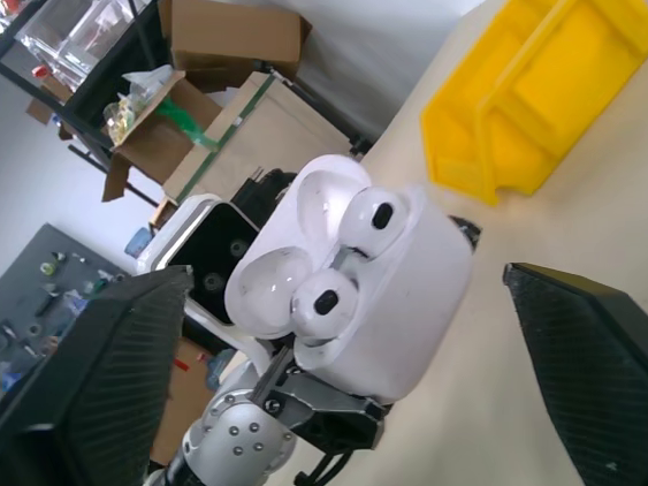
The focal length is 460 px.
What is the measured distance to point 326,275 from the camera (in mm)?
119

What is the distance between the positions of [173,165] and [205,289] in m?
0.906

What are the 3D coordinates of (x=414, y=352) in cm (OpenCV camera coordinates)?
(2.3, 2.8, 11.6)

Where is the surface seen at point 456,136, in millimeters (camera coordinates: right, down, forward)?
(122, -98, 415)

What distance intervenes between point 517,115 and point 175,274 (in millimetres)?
283

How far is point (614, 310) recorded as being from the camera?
0.228ft

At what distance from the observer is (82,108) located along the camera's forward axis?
3.935 feet

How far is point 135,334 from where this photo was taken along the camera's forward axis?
72 mm

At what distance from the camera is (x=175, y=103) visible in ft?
3.251

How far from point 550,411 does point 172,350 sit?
0.247ft

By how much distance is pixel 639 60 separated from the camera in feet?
1.042

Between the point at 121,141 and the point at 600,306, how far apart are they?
1.035m

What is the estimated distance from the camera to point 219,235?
179 mm

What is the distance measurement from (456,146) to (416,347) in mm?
336

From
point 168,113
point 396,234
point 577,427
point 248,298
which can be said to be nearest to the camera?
point 577,427

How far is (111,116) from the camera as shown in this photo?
1.028m

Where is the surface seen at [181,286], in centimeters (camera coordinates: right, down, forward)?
(-3.0, 0.9, 9.7)

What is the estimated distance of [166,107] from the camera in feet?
3.194

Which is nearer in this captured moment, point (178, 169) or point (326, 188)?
point (326, 188)

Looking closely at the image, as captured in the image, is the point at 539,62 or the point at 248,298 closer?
the point at 248,298

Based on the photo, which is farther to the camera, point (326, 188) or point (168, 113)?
point (168, 113)

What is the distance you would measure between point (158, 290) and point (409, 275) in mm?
57

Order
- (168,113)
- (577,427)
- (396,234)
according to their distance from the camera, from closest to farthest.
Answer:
(577,427)
(396,234)
(168,113)
